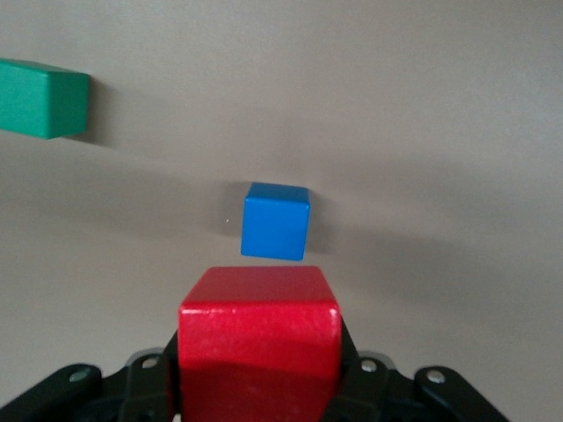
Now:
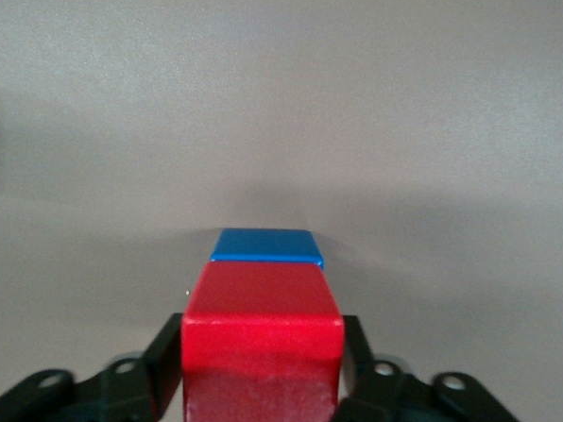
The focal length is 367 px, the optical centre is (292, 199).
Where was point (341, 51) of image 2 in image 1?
[335, 73]
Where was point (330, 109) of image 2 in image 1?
[325, 111]
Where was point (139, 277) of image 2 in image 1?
[198, 208]
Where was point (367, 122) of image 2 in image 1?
[349, 120]
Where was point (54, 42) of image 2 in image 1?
[156, 59]
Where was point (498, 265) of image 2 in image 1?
[430, 221]
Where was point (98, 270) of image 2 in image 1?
[174, 202]
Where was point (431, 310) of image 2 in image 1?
[383, 246]
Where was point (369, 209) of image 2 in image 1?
[347, 177]
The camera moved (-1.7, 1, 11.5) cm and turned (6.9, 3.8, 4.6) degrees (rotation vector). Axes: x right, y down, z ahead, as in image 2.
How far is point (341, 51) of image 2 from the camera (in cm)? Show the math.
In image 1: (335, 73)
Lens distortion: small
Corrected for the turn = (335, 73) rotated by (-6.9, -3.8, -4.6) degrees = (301, 119)
Parallax in y = 119 - 51 = 68 px
Pixels from centre = 119 - 199 = -80 px
Depth = (focal length · move down - pixels from centre · move ahead) / parallax = (367 · 1 - (-80) · 11.5) / 68 = (367 - (-920)) / 68 = 1287 / 68 = 18.9 cm
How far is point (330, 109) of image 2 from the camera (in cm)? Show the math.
In image 1: (325, 111)
Lens distortion: small
Corrected for the turn = (325, 111) rotated by (-6.9, -3.8, -4.6) degrees = (295, 155)
Parallax in y = 155 - 109 = 46 px
Pixels from centre = 155 - 199 = -44 px
Depth = (focal length · move down - pixels from centre · move ahead) / parallax = (367 · 1 - (-44) · 11.5) / 46 = (367 - (-506)) / 46 = 873 / 46 = 19.0 cm
